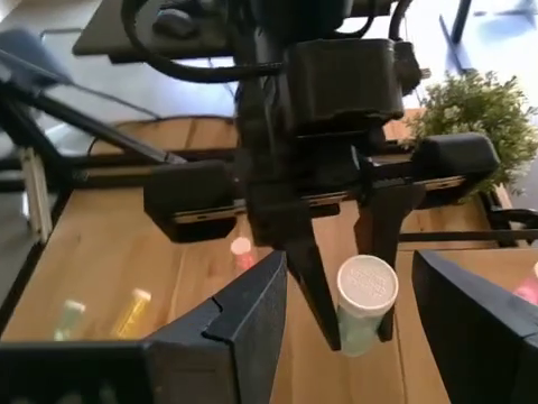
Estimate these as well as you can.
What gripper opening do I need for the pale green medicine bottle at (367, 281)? 23 mm.
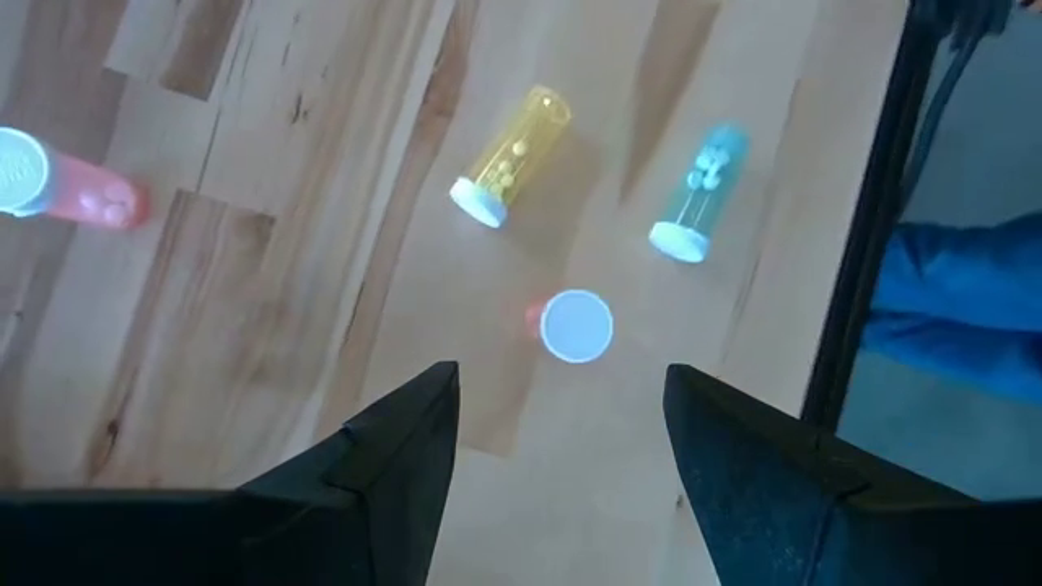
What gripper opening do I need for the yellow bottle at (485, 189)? 24 mm.
